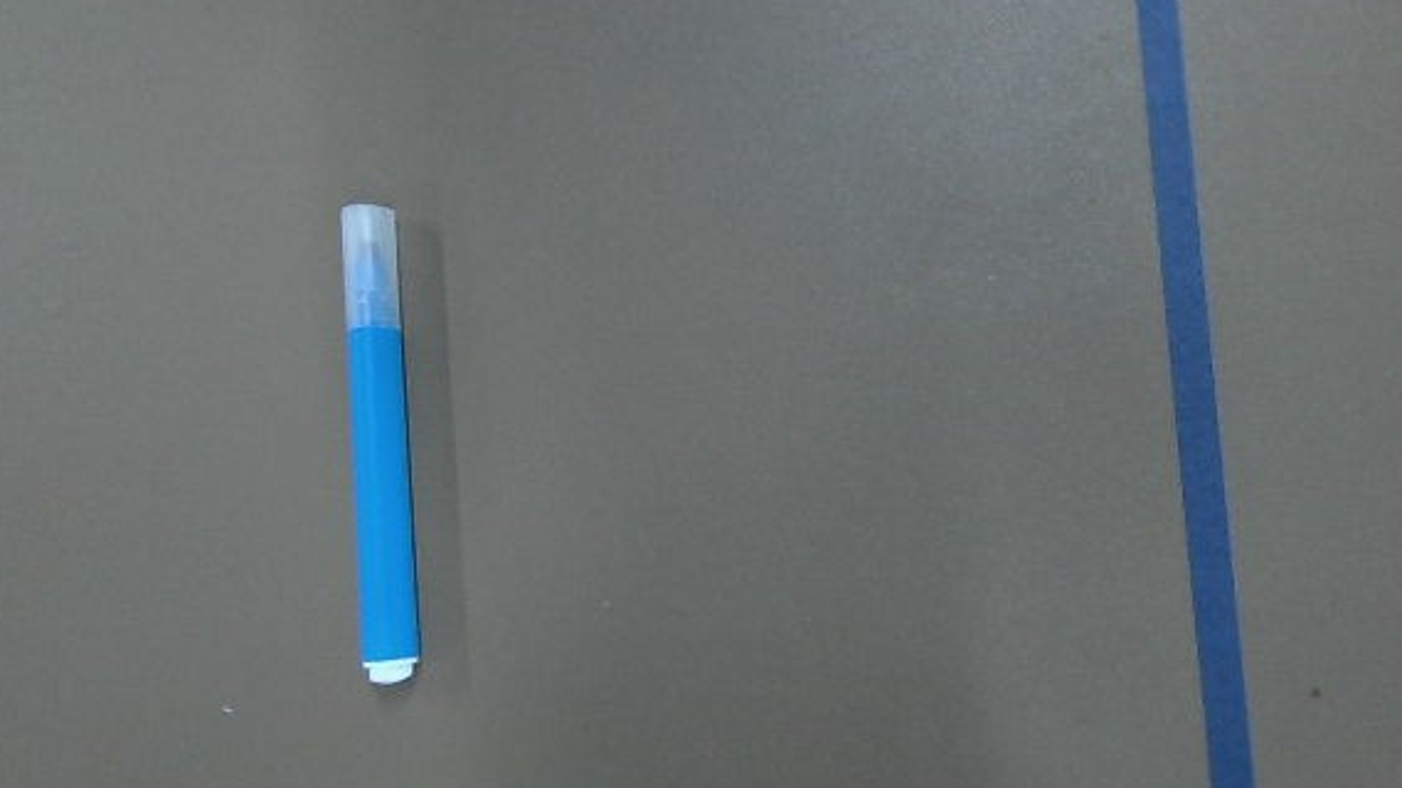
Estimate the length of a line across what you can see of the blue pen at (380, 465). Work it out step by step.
Physical span ~ 13.5 cm
Endpoints: (367, 204), (392, 684)
Apparent span = sqrt((392 - 367)**2 + (684 - 204)**2) = 481 px
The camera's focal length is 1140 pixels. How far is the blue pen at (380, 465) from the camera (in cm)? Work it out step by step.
Distance = focal length * physical span / apparent span = 1140 * 13.5 / 481 = 32.0 cm
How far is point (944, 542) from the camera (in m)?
0.30
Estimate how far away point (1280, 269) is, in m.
0.29
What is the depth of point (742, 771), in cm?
30.0
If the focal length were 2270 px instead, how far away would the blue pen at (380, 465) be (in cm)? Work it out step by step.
Distance = focal length * physical span / apparent span = 2270 * 13.5 / 481 = 63.7 cm
